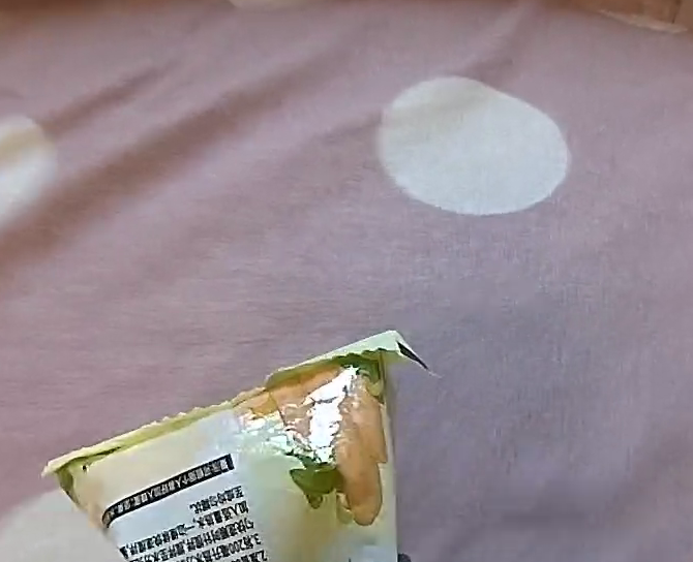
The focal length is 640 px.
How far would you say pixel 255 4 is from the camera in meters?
0.298

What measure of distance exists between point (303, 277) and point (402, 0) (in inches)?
7.38

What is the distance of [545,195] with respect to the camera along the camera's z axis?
0.206m

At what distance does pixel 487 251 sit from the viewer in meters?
0.190

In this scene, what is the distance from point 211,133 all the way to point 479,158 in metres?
0.095

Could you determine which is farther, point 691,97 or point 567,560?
point 691,97

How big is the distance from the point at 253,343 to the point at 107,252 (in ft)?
0.201

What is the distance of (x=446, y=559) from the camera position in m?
0.134

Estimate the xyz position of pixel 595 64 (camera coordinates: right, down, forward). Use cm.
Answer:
(11.2, -10.1, 26.2)

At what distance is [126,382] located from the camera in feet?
0.541

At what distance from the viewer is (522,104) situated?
237 mm

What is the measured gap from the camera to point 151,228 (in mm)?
199

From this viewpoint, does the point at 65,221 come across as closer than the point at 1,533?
No

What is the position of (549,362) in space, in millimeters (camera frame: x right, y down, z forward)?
(55, 20, 166)

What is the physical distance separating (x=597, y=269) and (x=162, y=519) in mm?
150

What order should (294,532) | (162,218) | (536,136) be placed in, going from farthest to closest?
(536,136), (162,218), (294,532)

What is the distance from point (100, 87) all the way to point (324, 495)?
0.226m

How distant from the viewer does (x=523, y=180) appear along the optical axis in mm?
210

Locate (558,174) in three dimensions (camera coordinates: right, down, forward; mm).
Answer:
(73, -39, 213)

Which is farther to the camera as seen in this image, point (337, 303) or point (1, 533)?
point (337, 303)

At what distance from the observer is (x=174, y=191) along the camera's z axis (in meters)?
0.209

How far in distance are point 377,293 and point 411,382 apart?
0.099 feet

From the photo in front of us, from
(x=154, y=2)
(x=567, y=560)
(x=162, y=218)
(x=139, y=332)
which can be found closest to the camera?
(x=567, y=560)
